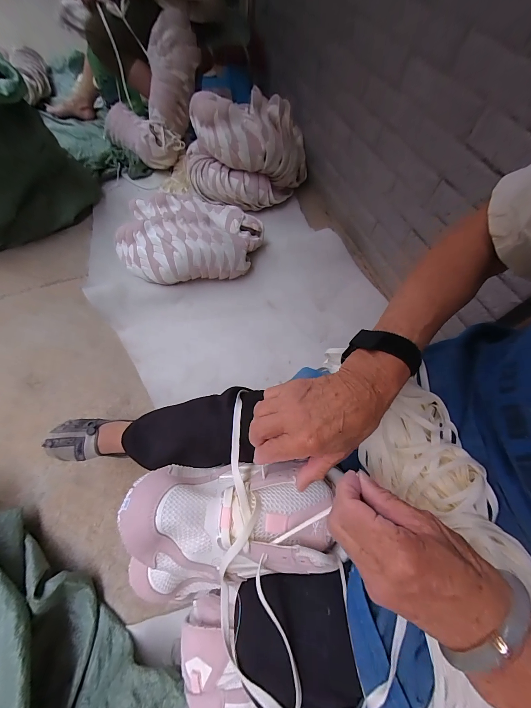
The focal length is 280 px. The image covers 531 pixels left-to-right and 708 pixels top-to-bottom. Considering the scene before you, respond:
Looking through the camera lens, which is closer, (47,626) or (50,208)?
(47,626)

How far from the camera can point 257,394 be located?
0.389 meters

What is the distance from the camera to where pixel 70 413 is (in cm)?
71.1

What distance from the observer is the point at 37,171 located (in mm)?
885

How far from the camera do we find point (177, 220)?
810 millimetres

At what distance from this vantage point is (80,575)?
0.539m

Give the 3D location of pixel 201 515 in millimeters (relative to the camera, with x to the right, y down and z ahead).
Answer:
(-58, 147, 251)

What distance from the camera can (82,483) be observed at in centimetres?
63.9

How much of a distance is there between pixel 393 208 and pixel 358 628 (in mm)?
856

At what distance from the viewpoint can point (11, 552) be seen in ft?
1.731

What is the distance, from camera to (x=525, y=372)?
236 mm

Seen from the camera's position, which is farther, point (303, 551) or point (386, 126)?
point (386, 126)

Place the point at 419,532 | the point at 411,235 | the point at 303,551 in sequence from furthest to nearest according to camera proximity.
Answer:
the point at 411,235
the point at 303,551
the point at 419,532

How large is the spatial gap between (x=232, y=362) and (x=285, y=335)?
17.8cm

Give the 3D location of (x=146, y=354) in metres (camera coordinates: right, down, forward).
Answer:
(-0.334, 0.001, 0.777)

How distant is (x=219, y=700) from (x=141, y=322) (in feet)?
2.531

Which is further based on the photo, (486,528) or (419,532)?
(486,528)

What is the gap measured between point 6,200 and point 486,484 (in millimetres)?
1324

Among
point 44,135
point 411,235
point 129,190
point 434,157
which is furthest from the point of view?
point 129,190

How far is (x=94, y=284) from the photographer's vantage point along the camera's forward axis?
0.885 meters

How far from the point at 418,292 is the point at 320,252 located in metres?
0.751

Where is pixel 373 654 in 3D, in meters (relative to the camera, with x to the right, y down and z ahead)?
(0.086, 0.240, 0.221)

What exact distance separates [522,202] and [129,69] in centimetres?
159.2
